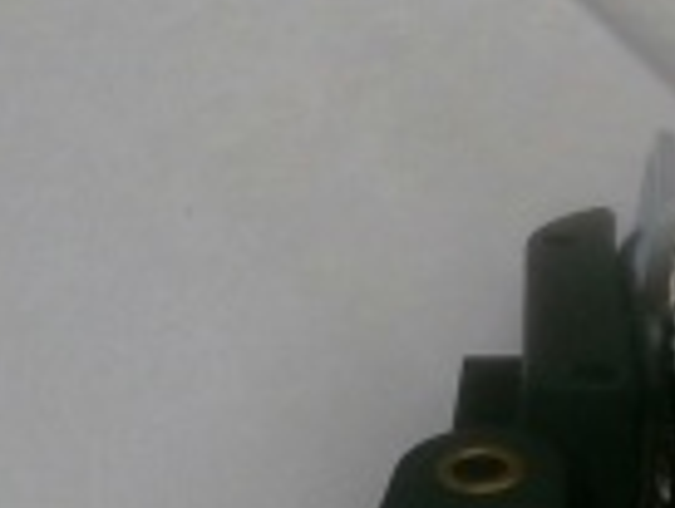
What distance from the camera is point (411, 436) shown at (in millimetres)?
127

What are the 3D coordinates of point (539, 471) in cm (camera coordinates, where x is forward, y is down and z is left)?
(7.0, 1.4, -1.4)

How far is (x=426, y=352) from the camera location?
0.134 m

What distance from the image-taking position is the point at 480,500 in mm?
68

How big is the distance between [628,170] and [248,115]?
2.20 inches

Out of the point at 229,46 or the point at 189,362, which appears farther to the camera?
the point at 229,46

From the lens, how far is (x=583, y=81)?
15.6 cm

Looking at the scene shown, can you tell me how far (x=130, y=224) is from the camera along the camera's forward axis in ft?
0.505

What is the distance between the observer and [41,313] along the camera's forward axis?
0.485 feet

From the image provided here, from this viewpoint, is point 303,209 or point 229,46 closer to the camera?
point 303,209

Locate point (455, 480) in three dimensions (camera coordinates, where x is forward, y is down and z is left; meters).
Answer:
(0.071, 0.015, -0.008)

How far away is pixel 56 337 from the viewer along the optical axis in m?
0.145

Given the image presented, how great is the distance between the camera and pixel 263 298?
14.3 cm

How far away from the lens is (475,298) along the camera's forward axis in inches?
5.40

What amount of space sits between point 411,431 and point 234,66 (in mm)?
68

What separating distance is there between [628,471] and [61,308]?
9.2 cm

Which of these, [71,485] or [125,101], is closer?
[71,485]

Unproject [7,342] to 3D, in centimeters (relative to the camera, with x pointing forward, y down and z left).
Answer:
(14.6, 1.1, 4.0)

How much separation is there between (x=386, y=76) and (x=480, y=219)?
1.21 inches

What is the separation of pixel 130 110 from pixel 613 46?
7.2cm
